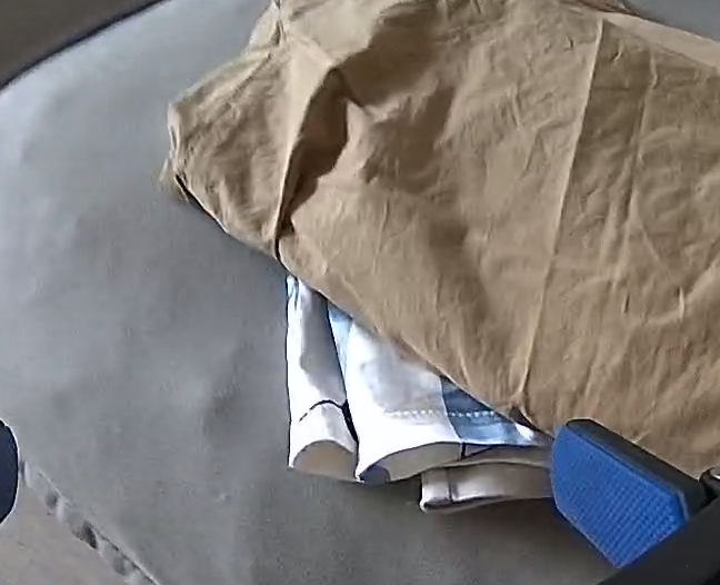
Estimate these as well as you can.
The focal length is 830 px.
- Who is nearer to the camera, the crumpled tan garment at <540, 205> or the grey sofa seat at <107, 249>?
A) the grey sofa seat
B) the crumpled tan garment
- B)
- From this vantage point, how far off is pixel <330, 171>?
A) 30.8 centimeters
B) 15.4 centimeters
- A)
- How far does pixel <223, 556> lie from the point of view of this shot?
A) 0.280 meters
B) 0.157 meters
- A)
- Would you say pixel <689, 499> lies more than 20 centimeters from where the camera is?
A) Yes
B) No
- B)
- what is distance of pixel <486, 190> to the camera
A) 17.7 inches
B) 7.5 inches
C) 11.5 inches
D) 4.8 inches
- C)
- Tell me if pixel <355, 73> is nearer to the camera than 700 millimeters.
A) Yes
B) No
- A)
